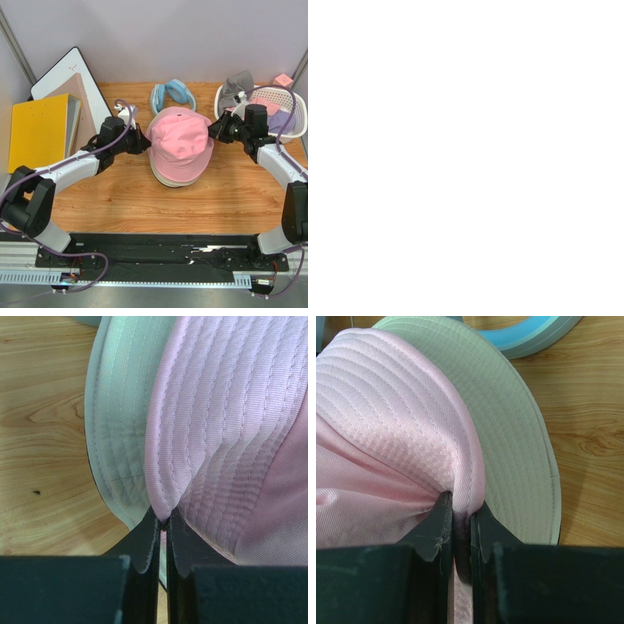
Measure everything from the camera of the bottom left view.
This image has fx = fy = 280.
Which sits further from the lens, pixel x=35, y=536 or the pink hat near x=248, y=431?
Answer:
Pixel x=35, y=536, it's more distant.
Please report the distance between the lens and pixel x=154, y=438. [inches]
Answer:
Around 4.7 in.
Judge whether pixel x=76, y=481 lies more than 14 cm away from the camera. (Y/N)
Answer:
Y
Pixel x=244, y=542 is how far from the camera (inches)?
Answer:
Looks like 5.3 in.
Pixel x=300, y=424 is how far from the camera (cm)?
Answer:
Roughly 12.8 cm.
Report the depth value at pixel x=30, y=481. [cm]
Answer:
The camera is 23.3 cm from pixel x=30, y=481.
